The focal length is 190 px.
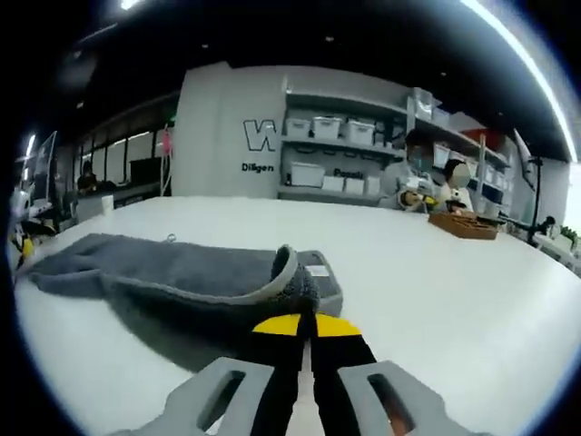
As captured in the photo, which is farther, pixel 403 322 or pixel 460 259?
pixel 460 259

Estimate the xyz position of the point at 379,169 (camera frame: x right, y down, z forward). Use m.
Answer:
(1.164, -0.820, 2.550)

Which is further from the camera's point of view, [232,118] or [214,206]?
[232,118]

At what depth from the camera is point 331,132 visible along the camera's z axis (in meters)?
1.851

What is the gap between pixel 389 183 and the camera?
1204mm

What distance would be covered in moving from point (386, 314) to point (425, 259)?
26.1 cm

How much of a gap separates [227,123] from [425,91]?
2.801 meters

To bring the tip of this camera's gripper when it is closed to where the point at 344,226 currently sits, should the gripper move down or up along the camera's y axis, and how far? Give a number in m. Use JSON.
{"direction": "up", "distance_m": 0.053}

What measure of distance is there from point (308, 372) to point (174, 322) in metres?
0.138

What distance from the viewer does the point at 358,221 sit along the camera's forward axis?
2.299ft

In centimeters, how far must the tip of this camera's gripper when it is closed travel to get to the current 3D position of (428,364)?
15.5

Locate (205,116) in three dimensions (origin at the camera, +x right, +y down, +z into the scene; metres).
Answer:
(-1.345, -1.559, 2.190)

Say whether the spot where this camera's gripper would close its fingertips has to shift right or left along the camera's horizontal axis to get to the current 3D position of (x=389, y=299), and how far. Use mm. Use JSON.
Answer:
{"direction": "right", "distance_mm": 124}

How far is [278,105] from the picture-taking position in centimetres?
231.4

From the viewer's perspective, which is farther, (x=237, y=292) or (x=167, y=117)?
(x=167, y=117)

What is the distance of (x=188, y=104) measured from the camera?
2068mm

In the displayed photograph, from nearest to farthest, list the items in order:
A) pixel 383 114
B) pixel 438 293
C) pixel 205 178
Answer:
pixel 438 293, pixel 383 114, pixel 205 178

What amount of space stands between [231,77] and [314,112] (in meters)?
1.403

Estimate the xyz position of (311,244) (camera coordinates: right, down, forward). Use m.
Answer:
(0.028, 0.044, 0.449)

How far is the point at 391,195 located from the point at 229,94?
100.81 inches

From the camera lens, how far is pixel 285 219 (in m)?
0.652

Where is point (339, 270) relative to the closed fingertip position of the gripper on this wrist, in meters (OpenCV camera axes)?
(0.062, 0.026, 0.213)

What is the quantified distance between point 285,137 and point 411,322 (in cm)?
204.1

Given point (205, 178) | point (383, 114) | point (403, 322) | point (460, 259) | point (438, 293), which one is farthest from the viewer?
point (205, 178)

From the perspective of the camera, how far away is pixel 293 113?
2.308 m

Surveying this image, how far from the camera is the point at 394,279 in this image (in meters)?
0.309

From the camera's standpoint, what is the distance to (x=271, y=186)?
2622 mm
